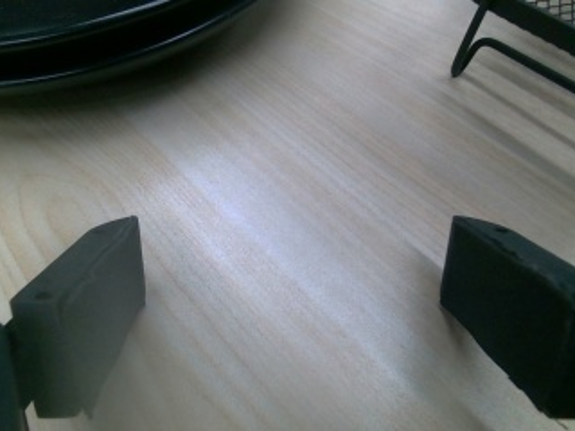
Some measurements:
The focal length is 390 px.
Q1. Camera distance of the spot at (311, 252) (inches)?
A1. 4.3 in

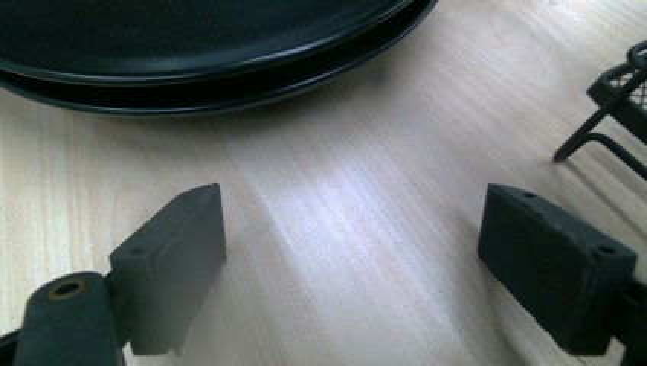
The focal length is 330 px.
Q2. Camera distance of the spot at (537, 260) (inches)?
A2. 2.7 in

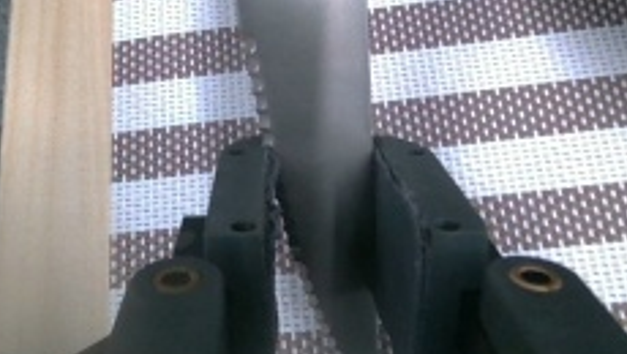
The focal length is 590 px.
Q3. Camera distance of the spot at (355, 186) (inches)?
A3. 3.6 in

